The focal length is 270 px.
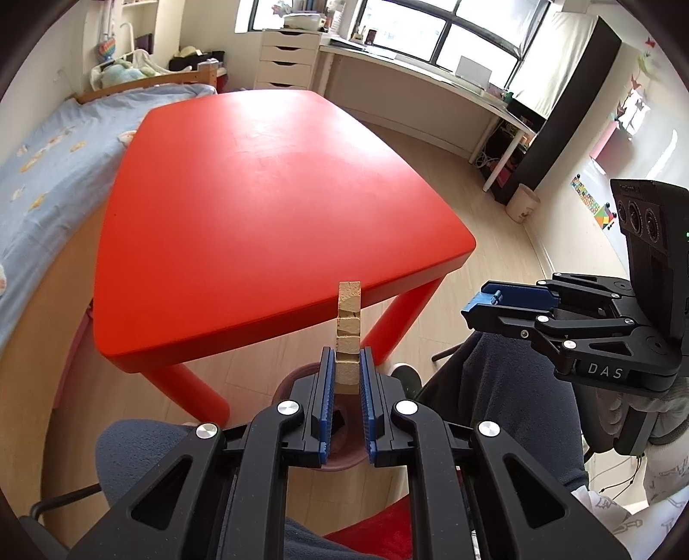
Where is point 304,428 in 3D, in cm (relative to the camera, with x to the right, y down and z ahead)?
(-1.4, 4.3, 7.5)

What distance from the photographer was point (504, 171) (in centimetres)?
149.6

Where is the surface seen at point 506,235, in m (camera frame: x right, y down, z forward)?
(0.964, -0.343, 1.375)

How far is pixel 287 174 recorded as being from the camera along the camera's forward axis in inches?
14.08

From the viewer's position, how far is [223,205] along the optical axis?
0.963 ft

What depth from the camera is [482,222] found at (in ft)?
4.481

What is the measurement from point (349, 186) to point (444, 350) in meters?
0.652

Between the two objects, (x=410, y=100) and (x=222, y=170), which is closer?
(x=222, y=170)

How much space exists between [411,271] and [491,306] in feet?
0.529

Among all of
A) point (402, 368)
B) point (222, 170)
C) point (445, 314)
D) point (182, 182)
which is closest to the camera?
point (182, 182)

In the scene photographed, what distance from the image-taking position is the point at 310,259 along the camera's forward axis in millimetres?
277

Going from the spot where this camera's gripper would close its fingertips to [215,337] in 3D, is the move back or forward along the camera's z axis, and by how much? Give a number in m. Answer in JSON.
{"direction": "forward", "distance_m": 0.082}

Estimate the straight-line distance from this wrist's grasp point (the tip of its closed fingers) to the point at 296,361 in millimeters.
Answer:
592

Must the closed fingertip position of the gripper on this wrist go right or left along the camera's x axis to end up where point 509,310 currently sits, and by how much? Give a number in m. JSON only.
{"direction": "right", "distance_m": 0.097}

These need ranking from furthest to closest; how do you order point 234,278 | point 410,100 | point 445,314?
point 410,100, point 445,314, point 234,278

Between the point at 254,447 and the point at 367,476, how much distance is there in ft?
2.145

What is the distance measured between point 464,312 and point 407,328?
0.432 m

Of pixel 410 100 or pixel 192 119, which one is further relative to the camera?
pixel 410 100

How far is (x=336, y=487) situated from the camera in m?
0.521

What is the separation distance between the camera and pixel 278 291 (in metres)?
0.246

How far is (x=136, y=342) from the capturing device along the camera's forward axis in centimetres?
17.8

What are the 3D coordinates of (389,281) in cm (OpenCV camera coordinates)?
(4.6, -1.2, 28.7)

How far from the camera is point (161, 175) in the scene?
0.302 meters

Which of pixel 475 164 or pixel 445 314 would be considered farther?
pixel 475 164

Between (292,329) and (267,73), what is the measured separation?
160.4 cm

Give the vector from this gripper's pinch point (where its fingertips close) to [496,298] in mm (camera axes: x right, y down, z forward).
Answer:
(105, -30, 35)

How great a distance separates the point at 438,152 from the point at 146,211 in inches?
82.89
